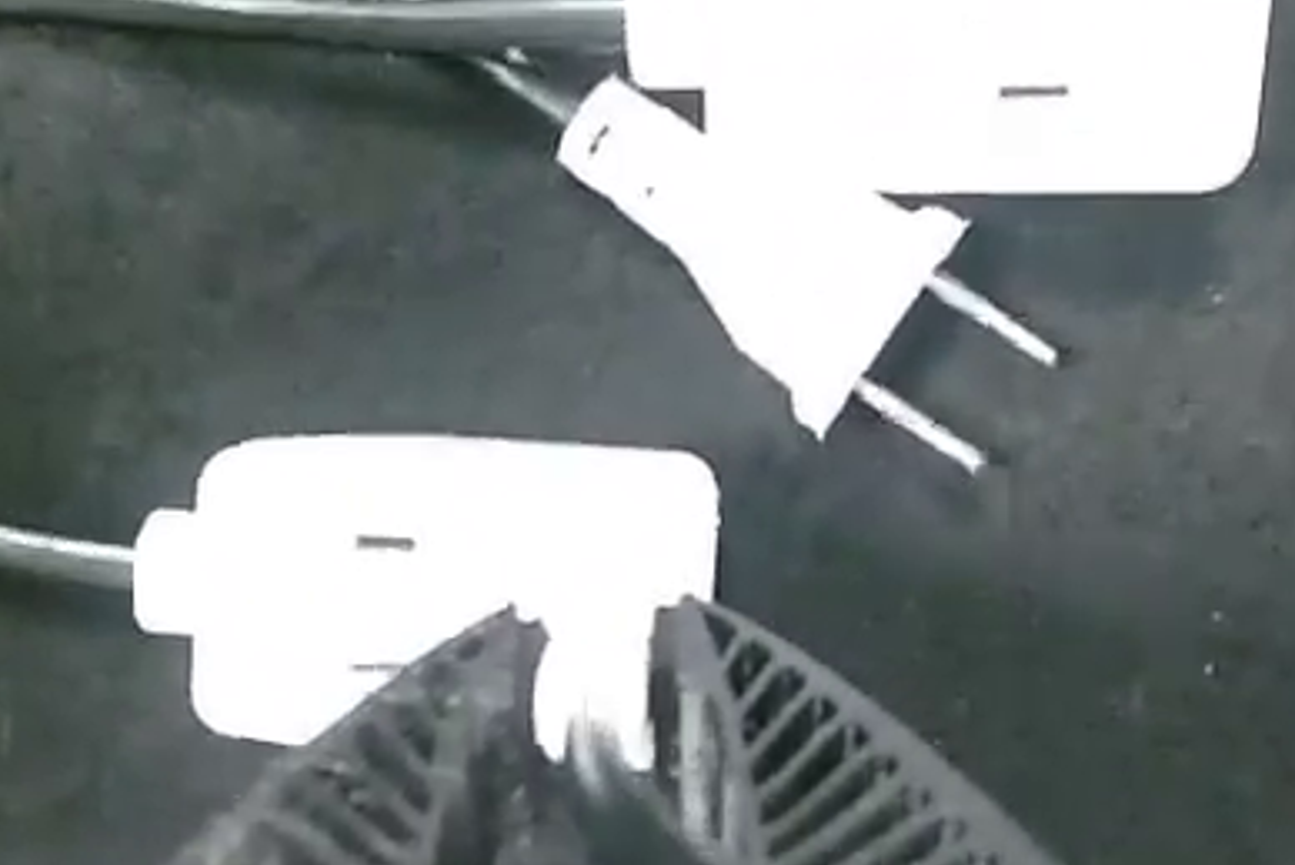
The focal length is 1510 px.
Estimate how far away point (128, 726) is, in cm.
16.1
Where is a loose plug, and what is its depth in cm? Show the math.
Pixel: (789, 278)
Endpoints: (728, 334), (878, 197)
Size in the image = √((878 - 728)² + (334 - 197)²) = 203 px
Real size ≈ 2.0 cm
Depth = focal length × real size / size in the image = 1510 × 2.0 / 203 = 14.9 cm
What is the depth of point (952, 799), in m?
0.105
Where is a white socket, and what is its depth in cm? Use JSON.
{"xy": [428, 582], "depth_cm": 13.3}
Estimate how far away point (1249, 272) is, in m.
0.153
